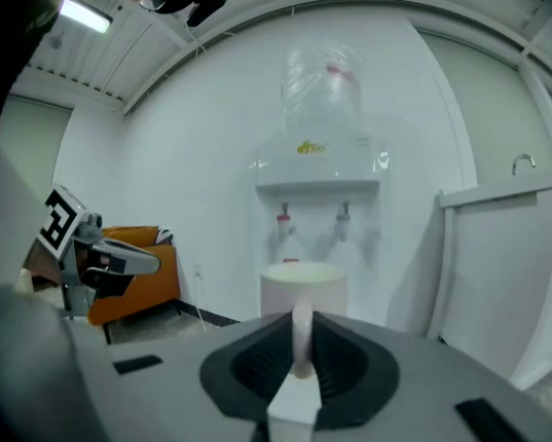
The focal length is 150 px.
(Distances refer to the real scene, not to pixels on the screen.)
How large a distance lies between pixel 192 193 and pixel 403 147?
4.010 feet

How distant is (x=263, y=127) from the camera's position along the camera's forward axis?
81.3 centimetres

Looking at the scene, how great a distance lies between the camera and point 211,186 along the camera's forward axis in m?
0.94

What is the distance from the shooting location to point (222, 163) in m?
0.91

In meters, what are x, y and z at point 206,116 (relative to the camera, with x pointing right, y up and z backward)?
(-0.527, 0.762, -1.018)

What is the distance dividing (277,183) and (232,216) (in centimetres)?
60.4

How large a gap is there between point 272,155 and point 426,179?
2.193 ft

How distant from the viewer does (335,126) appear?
340 mm

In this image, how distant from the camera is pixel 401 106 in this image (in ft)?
1.72

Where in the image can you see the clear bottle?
(324, 77)

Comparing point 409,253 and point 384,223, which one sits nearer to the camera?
point 384,223

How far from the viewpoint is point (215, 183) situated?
3.042ft

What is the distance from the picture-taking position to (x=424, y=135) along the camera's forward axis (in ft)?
1.58

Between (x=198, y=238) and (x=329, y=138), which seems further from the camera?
(x=198, y=238)

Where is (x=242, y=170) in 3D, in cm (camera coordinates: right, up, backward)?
(-19.0, 28.0, -85.1)

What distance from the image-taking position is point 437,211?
456 millimetres

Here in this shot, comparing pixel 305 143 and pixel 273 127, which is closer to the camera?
pixel 305 143

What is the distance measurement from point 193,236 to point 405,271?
3.963 feet
